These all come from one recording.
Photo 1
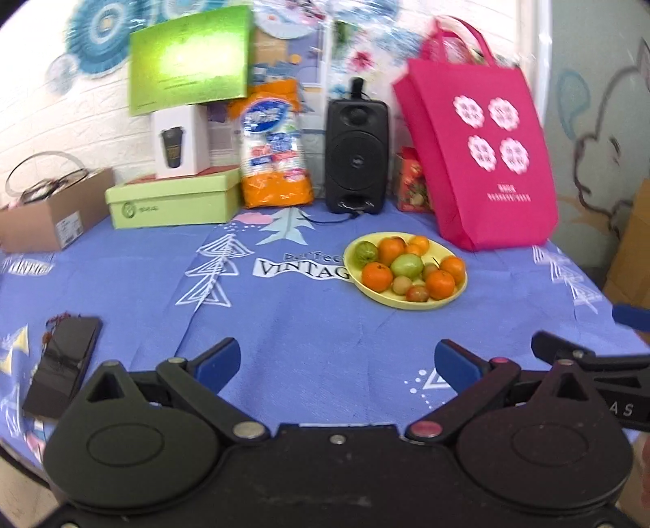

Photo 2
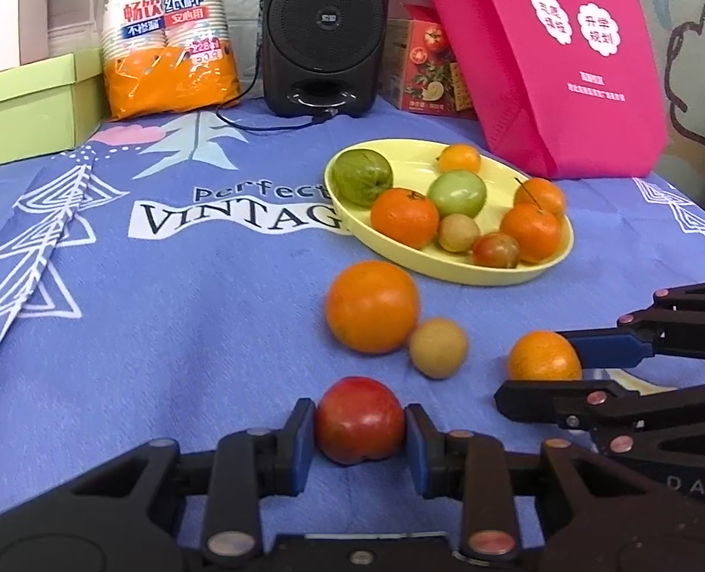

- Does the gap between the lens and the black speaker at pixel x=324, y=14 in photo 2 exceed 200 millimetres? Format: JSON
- {"estimate": true}
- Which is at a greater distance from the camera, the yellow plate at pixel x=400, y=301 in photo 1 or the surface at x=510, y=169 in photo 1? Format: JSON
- {"estimate": "surface at x=510, y=169 in photo 1"}
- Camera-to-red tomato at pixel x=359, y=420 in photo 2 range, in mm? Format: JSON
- {"estimate_mm": 133}
